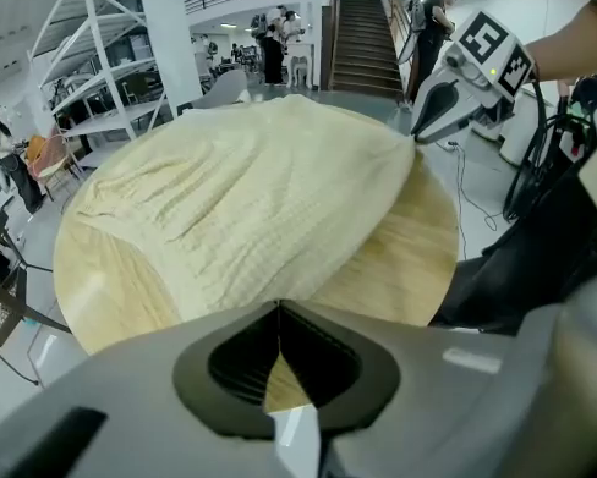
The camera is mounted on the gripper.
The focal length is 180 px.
Point to any tabletop. It may not be in the frame, in which case answer "null".
<400, 259>
Quick one: depth of the pants at <241, 186>? A rough figure will do. Tell me briefly. It may not be in the frame, in which case answer "null".
Looks like 18 centimetres.
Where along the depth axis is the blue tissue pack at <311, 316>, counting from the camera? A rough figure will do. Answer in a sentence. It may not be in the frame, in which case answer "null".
null
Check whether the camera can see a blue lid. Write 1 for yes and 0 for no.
0
The spot at pixel <394, 148> and the spot at pixel <363, 235>: which one is nearer to the camera? Tell me briefly.
Should be the spot at pixel <363, 235>.
